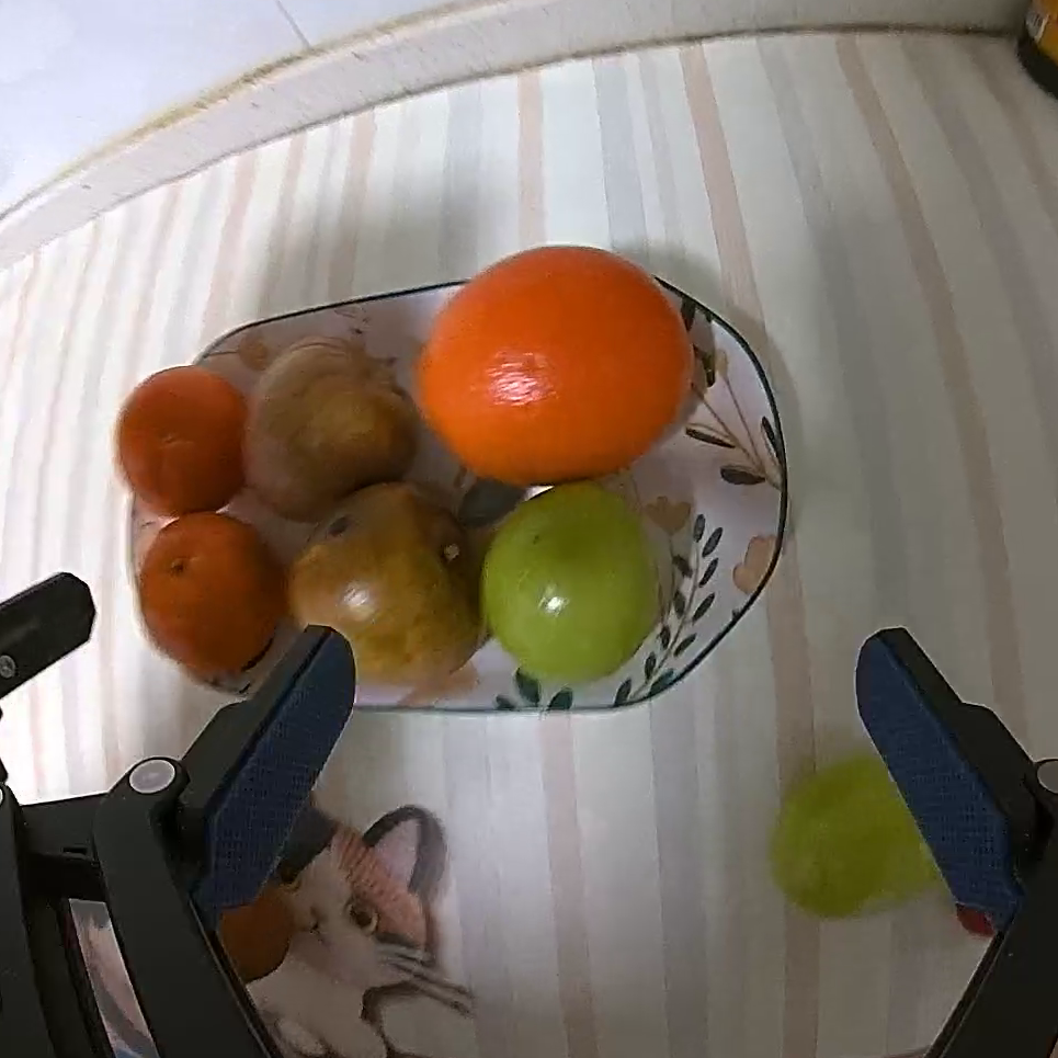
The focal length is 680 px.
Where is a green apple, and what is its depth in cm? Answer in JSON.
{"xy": [572, 581], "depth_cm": 18.2}
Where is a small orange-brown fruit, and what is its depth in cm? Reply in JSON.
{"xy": [258, 932], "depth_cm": 19.0}
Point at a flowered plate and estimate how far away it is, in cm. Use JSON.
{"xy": [764, 421], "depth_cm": 21.8}
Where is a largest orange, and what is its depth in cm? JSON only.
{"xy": [559, 362], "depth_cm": 18.3}
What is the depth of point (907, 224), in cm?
25.9
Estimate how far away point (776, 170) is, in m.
0.276
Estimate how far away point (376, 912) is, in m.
0.215
